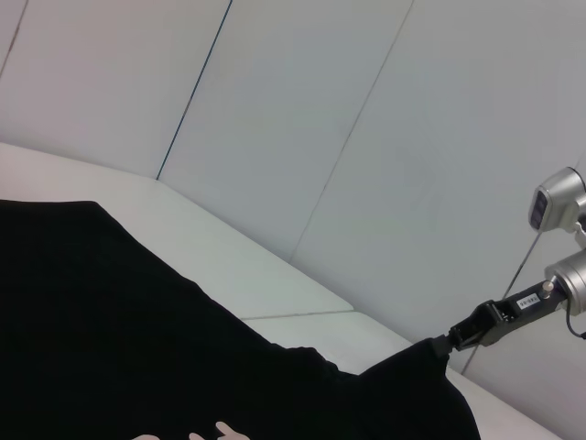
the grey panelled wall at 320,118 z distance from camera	110.1 cm
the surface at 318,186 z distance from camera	110.2 cm
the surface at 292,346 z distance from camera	71.1 cm
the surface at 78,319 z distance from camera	51.5 cm
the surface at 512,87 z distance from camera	93.6 cm
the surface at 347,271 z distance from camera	106.7 cm
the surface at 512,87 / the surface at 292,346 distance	57.6 cm
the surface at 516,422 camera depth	83.9 cm
